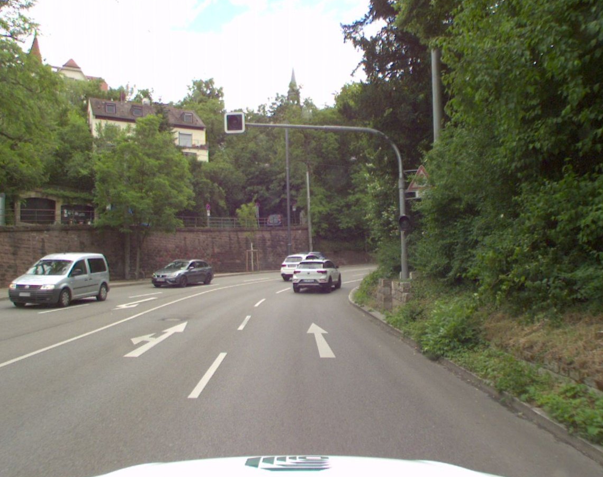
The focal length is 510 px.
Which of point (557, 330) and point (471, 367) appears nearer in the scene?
point (557, 330)

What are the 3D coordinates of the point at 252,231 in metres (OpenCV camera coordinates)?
(-4.27, -0.49, 43.05)

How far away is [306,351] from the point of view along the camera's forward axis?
9.06 meters

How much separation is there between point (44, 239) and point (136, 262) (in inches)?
227

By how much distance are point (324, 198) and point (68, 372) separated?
153 feet

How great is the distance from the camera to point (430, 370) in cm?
740

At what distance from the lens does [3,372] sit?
23.2 feet

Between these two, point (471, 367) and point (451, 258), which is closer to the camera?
point (471, 367)

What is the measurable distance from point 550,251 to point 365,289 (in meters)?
12.4

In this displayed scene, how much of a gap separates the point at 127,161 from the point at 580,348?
32.0 m

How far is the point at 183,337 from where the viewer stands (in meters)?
10.5

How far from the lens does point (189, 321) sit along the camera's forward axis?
528 inches

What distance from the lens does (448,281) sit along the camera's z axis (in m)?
11.9

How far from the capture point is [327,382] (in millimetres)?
6653

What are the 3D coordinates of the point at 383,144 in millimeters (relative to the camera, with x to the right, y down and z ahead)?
(2412, -2756, 15648)

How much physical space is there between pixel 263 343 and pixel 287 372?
249cm

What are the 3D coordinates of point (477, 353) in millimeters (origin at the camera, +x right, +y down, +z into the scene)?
(2531, 1660, 7493)

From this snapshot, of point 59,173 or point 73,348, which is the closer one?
point 73,348

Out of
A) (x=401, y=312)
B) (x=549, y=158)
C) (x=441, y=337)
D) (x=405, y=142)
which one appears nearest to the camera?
(x=549, y=158)

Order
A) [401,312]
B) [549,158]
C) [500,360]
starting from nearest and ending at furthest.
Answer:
[500,360] → [549,158] → [401,312]

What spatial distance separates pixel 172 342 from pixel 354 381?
15.1 ft

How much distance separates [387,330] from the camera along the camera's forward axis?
38.6ft

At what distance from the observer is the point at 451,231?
10.6m
